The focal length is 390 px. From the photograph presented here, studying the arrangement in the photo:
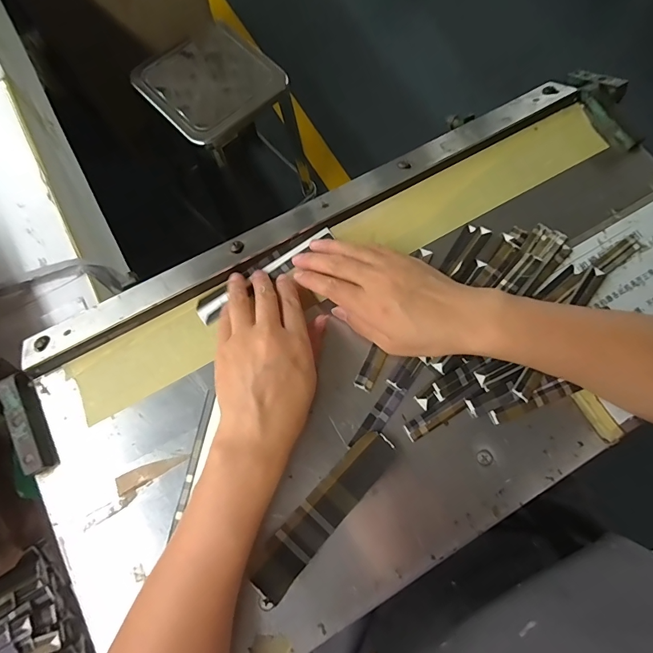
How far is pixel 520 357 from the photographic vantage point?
0.300 metres

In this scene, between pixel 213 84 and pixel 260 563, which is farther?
pixel 213 84

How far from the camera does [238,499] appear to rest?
0.836 feet

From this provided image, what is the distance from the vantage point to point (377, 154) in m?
1.532

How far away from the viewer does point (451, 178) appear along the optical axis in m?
0.389

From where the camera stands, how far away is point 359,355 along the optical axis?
34.0 centimetres

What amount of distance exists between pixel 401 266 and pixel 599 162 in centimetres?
25.9

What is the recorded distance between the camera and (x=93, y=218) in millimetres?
619

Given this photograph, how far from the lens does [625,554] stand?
0.826ft

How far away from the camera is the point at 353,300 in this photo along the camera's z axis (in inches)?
12.46

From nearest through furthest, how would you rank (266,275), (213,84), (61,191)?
(266,275)
(61,191)
(213,84)

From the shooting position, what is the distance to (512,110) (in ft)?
1.344

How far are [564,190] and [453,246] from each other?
0.425ft

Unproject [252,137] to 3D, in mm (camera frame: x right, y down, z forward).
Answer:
(-234, -601, 1255)

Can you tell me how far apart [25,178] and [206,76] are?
0.543m

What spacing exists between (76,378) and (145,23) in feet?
4.038

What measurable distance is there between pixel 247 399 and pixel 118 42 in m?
1.313

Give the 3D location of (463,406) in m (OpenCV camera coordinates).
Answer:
(0.114, 0.067, 0.326)

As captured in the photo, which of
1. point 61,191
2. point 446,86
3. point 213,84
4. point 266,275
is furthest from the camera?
point 446,86

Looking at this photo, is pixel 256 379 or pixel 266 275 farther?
pixel 266 275

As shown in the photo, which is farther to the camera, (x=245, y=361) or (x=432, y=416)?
(x=432, y=416)

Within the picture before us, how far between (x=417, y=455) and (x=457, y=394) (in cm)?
6.1

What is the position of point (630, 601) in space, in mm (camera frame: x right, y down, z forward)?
(177, 160, 228)
